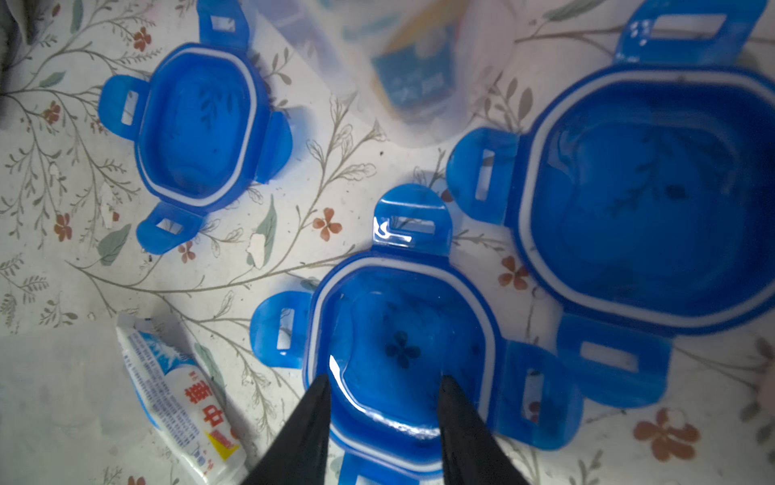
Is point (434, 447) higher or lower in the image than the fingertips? lower
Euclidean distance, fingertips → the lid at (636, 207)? 4.2 inches
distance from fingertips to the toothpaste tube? 4.4 inches
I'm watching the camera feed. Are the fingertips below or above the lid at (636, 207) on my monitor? below
